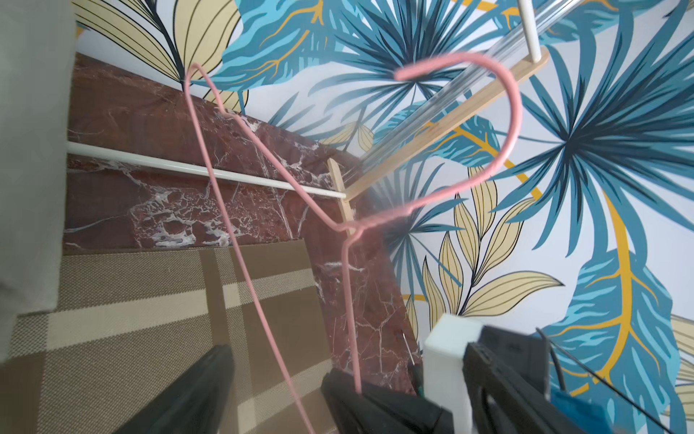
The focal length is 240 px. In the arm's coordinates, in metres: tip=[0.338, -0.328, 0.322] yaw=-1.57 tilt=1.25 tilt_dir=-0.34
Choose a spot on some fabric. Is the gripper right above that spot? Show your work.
Fabric: pixel (148, 308)
Spot straight below the gripper: (151, 389)
Gap right in the image: about -0.034 m
Gap up in the image: about 0.074 m
Image right, in the arm's axes = (cos(yaw), sin(yaw)) = (cos(-1.57), sin(-1.57)) = (0.001, -1.000)
Image up, in the arm's axes = (-sin(yaw), cos(yaw)) = (1.000, 0.001)
Move = gap right * image right + gap up * image up = -0.034 * (0.001, -1.000) + 0.074 * (1.000, 0.001) = (0.074, 0.034) m
Goal = tip + move = (0.338, -0.328) + (0.074, 0.034) = (0.412, -0.294) m
Distance to move = sqrt(0.074^2 + 0.034^2) = 0.081 m
Lined up (within 0.02 m)? 0.081 >= 0.02, so no
